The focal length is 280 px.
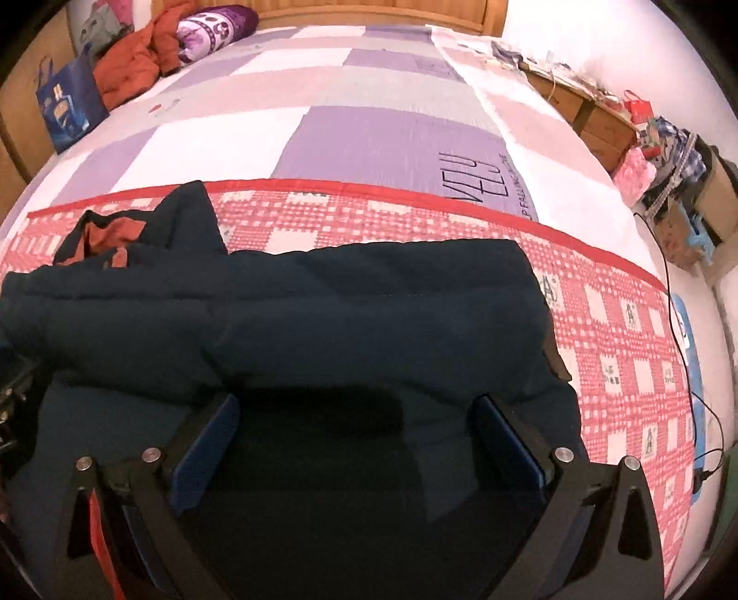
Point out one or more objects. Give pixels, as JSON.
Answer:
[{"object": "red checked blanket", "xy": [614, 323]}]

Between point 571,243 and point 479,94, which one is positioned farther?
point 479,94

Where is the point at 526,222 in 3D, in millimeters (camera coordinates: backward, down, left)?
(-273, -103, -187)

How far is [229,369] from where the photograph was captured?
0.370 ft

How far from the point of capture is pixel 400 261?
144 millimetres

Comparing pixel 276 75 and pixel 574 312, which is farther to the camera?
pixel 276 75

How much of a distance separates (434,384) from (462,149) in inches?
14.04

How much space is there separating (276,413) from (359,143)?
0.333 metres

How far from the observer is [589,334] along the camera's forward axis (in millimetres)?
216

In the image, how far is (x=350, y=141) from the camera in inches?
12.71

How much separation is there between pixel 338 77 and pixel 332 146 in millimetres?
339

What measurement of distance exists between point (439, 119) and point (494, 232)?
261 mm

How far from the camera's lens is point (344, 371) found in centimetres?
11.5

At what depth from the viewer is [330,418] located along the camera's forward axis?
118 mm

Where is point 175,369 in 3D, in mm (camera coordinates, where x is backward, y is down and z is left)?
(-111, 26, 87)

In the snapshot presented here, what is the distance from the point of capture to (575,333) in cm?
21.6

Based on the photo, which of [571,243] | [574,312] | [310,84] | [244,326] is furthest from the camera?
[310,84]

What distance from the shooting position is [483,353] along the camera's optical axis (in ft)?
0.391
